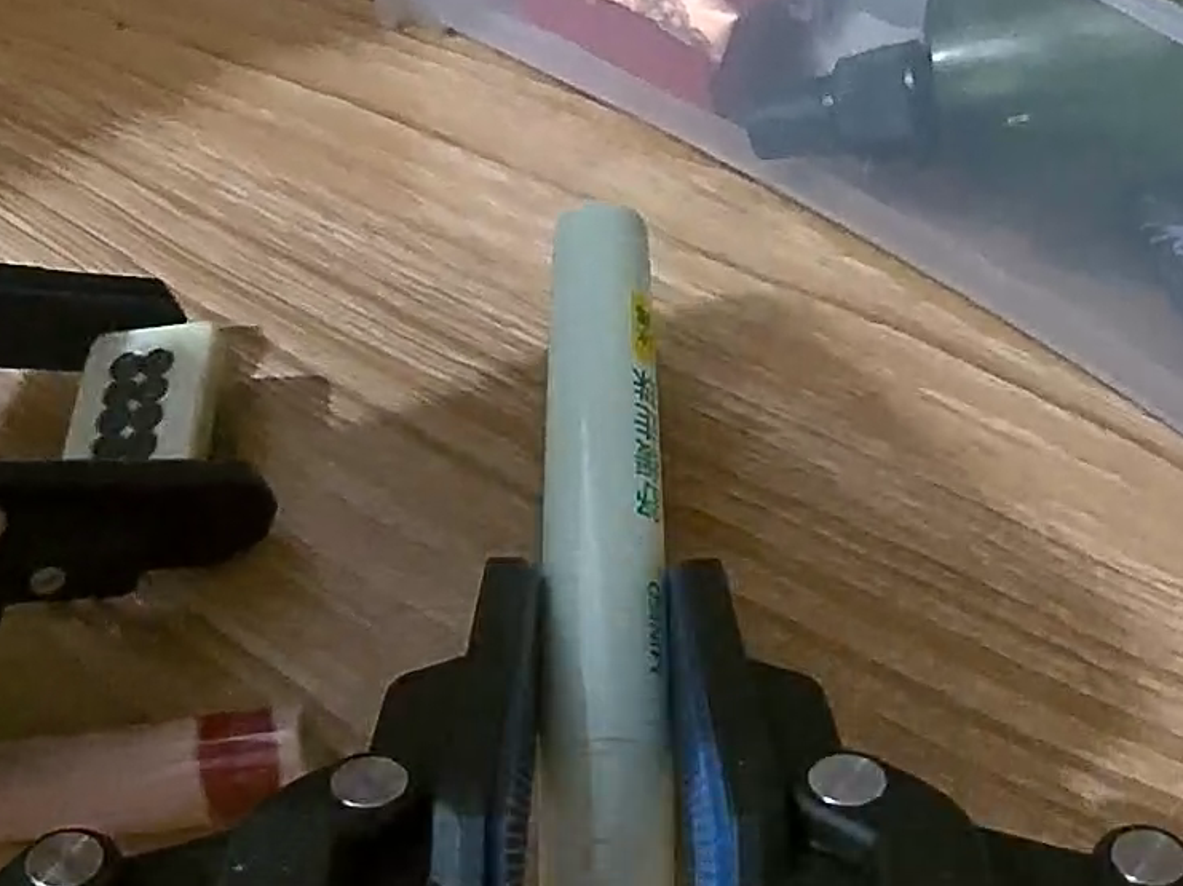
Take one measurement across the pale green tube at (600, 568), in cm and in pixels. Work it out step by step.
True size ≈ 1.4 cm
Opposite edges: (543, 569), (662, 567)
Apparent size = sqrt((662 - 543)^2 + (569 - 567)^2) = 119 px
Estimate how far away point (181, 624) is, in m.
0.143
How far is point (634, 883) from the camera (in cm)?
9.4
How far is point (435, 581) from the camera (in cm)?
14.7
